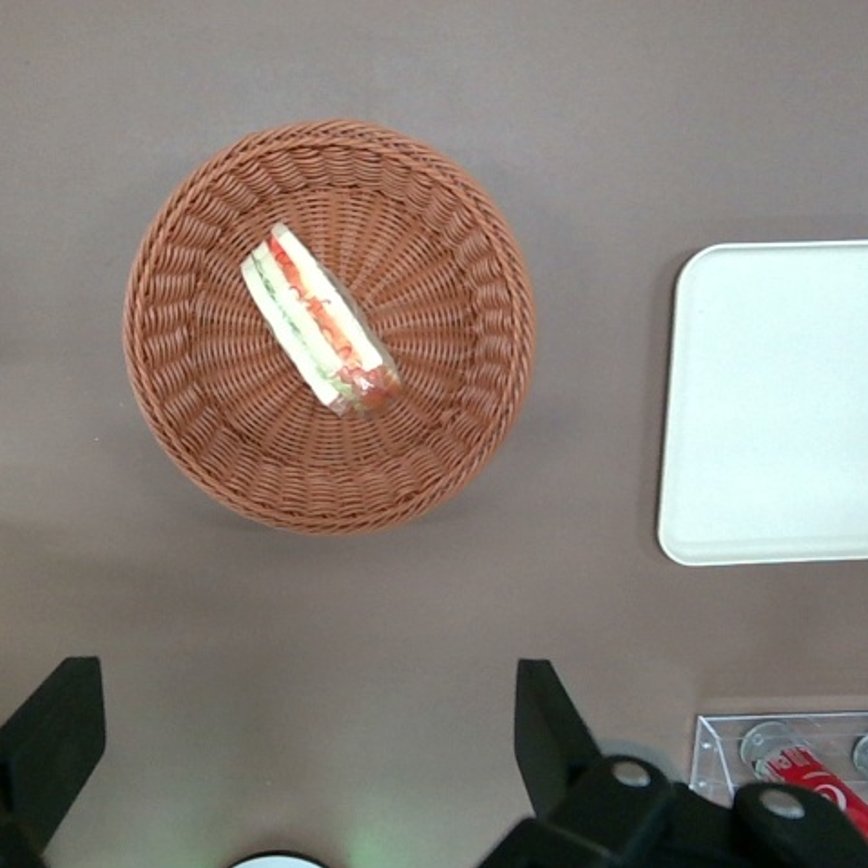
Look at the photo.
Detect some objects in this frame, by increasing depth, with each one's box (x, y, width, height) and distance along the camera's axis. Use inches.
- wrapped sandwich: [241, 223, 159, 192], 18.2 in
- brown wicker basket: [125, 121, 410, 412], 20.9 in

